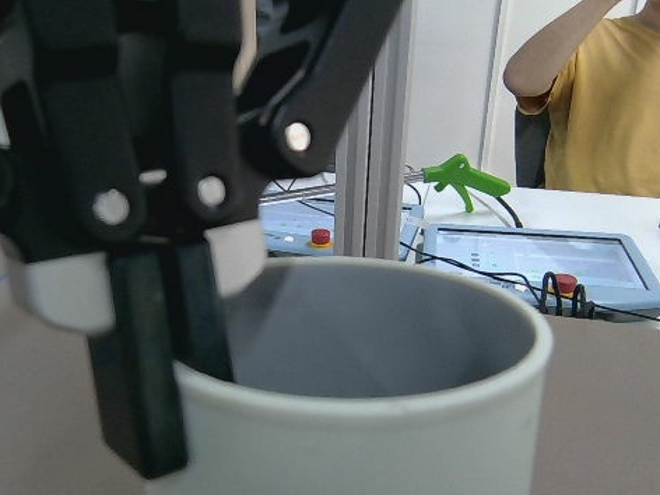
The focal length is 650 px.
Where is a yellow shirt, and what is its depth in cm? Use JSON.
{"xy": [629, 105], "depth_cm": 141.9}
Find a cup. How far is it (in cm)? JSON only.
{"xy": [365, 452], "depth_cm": 11.1}
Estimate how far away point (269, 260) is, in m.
0.181
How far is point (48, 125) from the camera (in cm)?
10.7
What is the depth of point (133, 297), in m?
0.119
